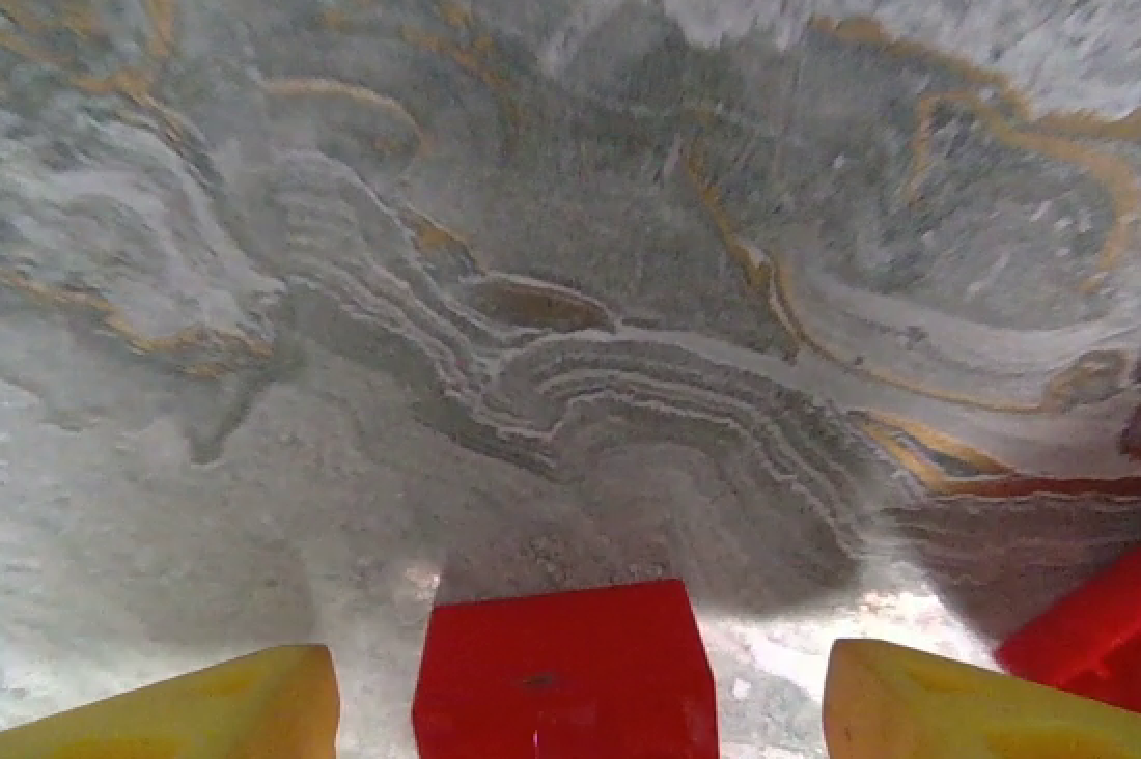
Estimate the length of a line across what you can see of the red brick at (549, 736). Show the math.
Actual span ≈ 3.2 cm
Opposite edges: (419, 744), (717, 728)
Apparent span = √((717 − 419)² + (744 − 728)²) = 298 px
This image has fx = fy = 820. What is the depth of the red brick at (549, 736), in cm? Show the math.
Depth = focal length × actual span / apparent span = 820 × 3.2 / 298 = 8.8 cm
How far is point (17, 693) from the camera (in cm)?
10.2
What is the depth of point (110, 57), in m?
0.081
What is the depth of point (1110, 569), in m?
0.099
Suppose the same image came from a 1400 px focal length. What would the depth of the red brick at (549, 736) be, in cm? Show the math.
Depth = focal length × actual span / apparent span = 1400 × 3.2 / 298 = 15.0 cm
